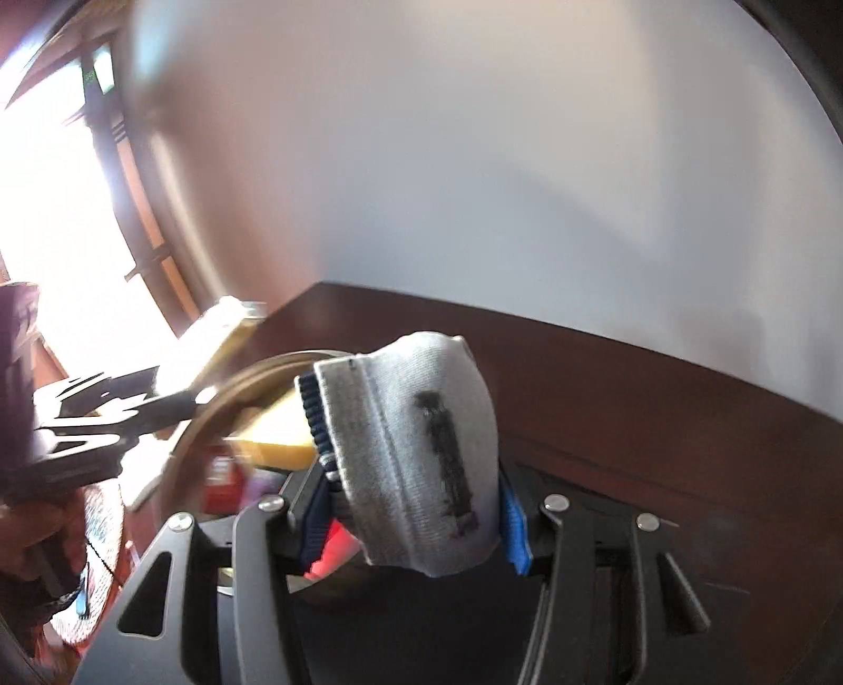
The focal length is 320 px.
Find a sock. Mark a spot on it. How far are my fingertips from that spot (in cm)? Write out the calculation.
Where the fingertips would meet: at (415, 448), depth: about 12.9 cm
Sock: at (417, 448), depth: about 8.5 cm
Ahead = object depth - fingertip depth = 8.5 - 12.9 = -4.4 cm
Right of the fingertips: about 0.0 cm
Down from the fingertips: about -1.2 cm
Total distance = sqrt(ahead^2 + right^2 + down^2) = sqrt((-4.4)^2 + 0.0^2 + (-1.2)^2) = 4.6 cm
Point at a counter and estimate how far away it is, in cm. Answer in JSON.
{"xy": [659, 422], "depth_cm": 25.6}
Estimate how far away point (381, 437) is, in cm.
8.7
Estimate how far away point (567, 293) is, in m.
0.367
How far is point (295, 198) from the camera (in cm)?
56.8
